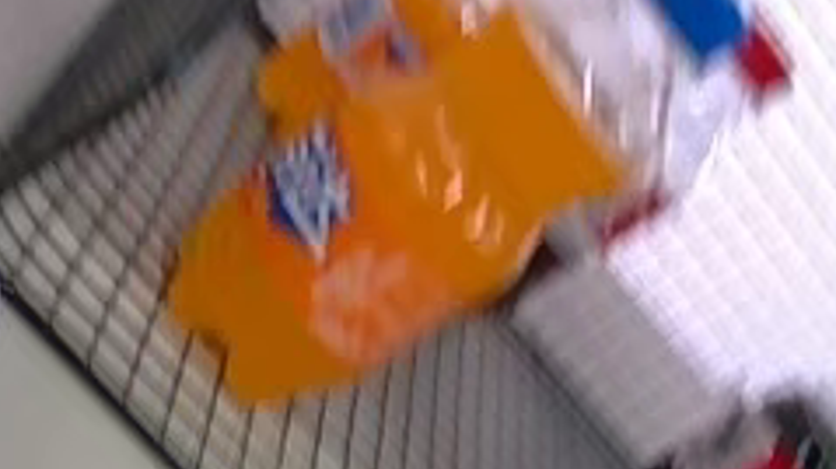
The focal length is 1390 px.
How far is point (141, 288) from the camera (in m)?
0.363
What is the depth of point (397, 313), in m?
0.350
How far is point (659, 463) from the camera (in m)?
0.457
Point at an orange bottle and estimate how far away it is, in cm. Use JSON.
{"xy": [400, 211], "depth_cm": 33.8}
